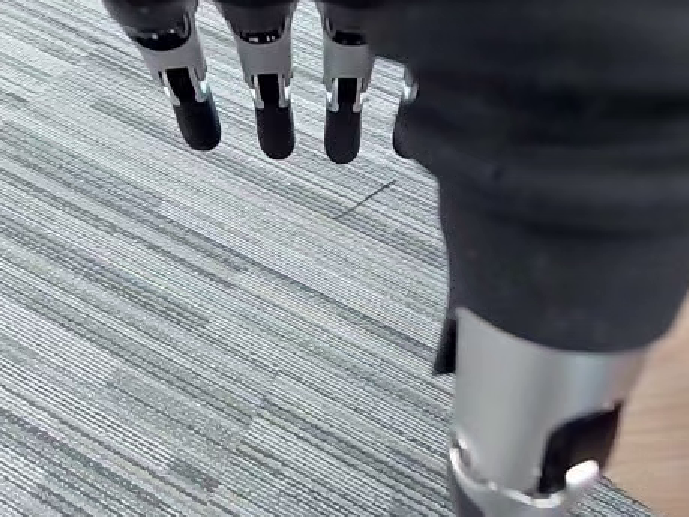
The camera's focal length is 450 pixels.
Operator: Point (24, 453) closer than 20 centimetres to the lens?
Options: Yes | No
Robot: No
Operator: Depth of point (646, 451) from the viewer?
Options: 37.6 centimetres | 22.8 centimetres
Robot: 37.6 centimetres
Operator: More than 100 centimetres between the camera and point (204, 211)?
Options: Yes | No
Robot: No
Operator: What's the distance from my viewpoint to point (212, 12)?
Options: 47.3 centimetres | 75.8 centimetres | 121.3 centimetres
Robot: 75.8 centimetres
